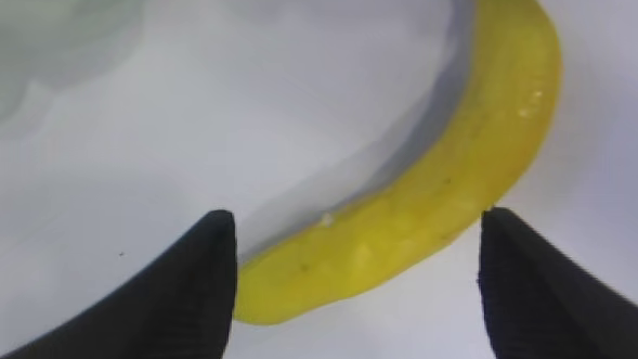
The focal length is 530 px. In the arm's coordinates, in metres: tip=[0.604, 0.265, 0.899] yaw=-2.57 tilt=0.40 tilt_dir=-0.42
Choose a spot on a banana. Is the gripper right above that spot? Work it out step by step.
Banana: pixel (381, 234)
Going straight down, the gripper lands at: (407, 175)
Gap right in the image ~ -0.009 m
Gap up in the image ~ -0.023 m
Image right, in the arm's axes = (cos(yaw), sin(yaw)) = (cos(-2.57), sin(-2.57)) = (-0.841, -0.541)
Image up, in the arm's axes = (-sin(yaw), cos(yaw)) = (0.541, -0.841)
Move = gap right * image right + gap up * image up = -0.009 * (-0.841, -0.541) + (-0.023) * (0.541, -0.841) = (-0.005, 0.024) m
Goal = tip + move = (0.604, 0.265) + (-0.005, 0.024) = (0.599, 0.289) m
Length of the move = sqrt((-0.005)**2 + 0.024**2) = 0.025 m
Lined up (within 0.02 m)? 0.025 >= 0.02, so no
